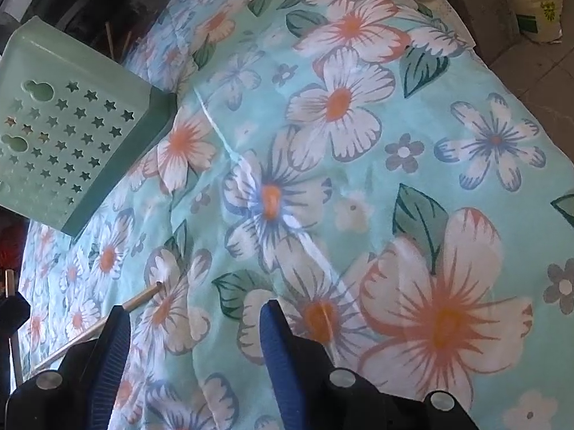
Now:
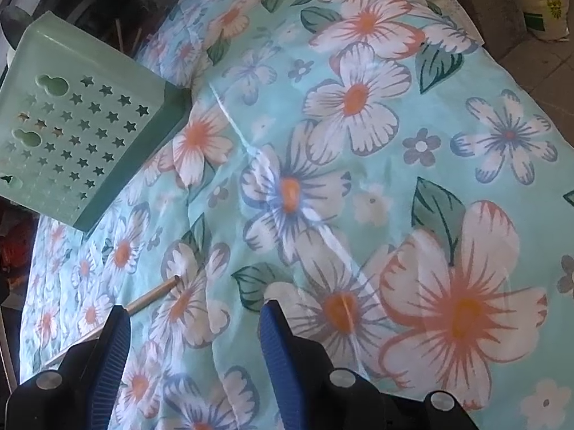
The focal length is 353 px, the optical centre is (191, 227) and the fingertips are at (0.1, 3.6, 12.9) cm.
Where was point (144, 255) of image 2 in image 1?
[128, 261]
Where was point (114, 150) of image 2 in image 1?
[100, 155]
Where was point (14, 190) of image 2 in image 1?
[2, 195]
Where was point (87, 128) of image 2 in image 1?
[73, 134]
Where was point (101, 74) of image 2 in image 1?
[86, 79]
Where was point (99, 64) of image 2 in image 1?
[84, 70]
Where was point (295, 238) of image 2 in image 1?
[275, 245]
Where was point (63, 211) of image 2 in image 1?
[51, 216]
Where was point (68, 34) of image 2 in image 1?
[54, 39]
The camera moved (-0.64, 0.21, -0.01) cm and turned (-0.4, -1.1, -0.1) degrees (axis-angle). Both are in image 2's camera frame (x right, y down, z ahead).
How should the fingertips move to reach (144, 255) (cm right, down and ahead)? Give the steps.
Match in image 1: (128, 261)
Lens distortion: small
With the camera's turn undone = (128, 261) rotated by (0.4, 1.1, 0.1) degrees = (135, 258)
Disparity in x = 135 - 144 = -9 px, too small to triangulate
Estimated depth ~ 23.9 cm
Right of the camera = (x - centre x) * depth / focal length = (144 - 191) * 23.9 / 353 = -3.2 cm
Down from the camera = (y - centre y) * depth / focal length = (255 - 227) * 23.9 / 353 = 1.9 cm
Offset = (right, down, depth) - fingertips = (-3.2, 1.9, 23.9) - (0.1, 3.6, 12.9) = (-3.3, -1.7, 11.0) cm
Between the fingers? no
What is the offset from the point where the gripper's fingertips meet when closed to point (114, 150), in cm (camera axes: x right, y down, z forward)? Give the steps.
Match in image 1: (100, 155)
Lens distortion: small
With the camera's turn undone = (100, 155) rotated by (0.4, 1.1, 0.1) degrees = (107, 153)
Disparity in x = 107 - 114 = -7 px, too small to triangulate
Estimated depth ~ 28.9 cm
Right of the camera ~ -6.6 cm
Down from the camera ~ -6.6 cm
Offset = (right, down, depth) - fingertips = (-6.6, -6.6, 28.9) - (0.1, 3.6, 12.9) = (-6.7, -10.2, 16.0) cm
Between the fingers? no
